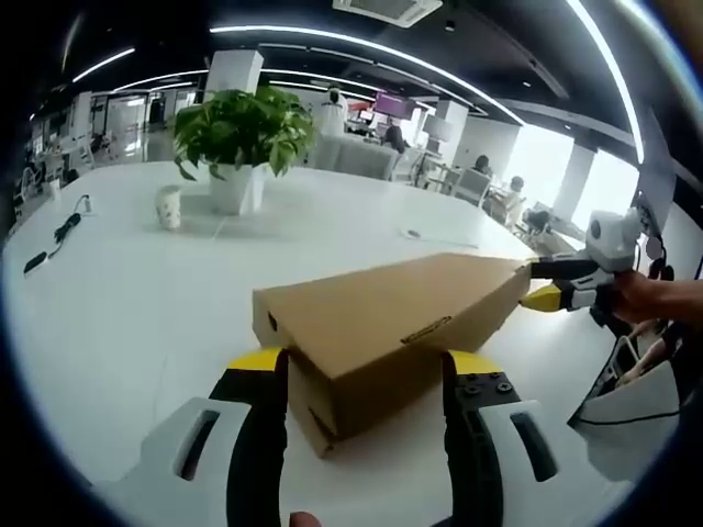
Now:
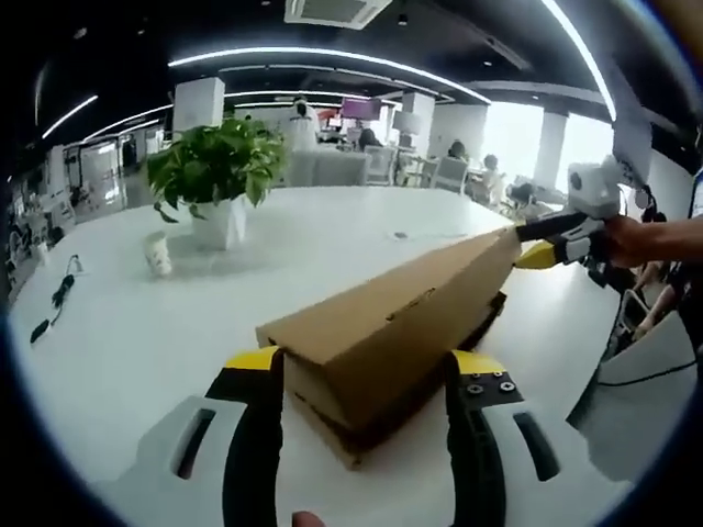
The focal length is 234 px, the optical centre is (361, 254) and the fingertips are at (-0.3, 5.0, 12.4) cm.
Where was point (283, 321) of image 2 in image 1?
[285, 294]
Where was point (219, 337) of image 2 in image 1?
[217, 298]
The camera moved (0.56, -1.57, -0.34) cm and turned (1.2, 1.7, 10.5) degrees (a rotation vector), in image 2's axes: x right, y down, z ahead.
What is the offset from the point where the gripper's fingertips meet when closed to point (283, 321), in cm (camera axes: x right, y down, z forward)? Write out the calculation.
Same point in image 1: (285, 294)
Lens distortion: too large to triangulate
Depth: about 15.7 cm
Right of the camera: about -5.6 cm
Down from the camera: about 4.8 cm
From the fingertips = (right, down, depth) - fingertips = (-5.6, 4.8, 15.7) - (-0.3, 5.0, 12.4) = (-5.3, -0.2, 3.3) cm
If I closed now, would that point be between the fingertips? no
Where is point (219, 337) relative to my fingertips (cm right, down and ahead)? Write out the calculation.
Same point in image 1: (217, 298)
Lens distortion: too large to triangulate
Depth: about 28.0 cm
Right of the camera: about -20.9 cm
Down from the camera: about 12.2 cm
From the fingertips = (right, down, depth) - fingertips = (-20.9, 12.2, 28.0) - (-0.3, 5.0, 12.4) = (-20.6, 7.2, 15.6) cm
If I closed now, would that point be between the fingertips? no
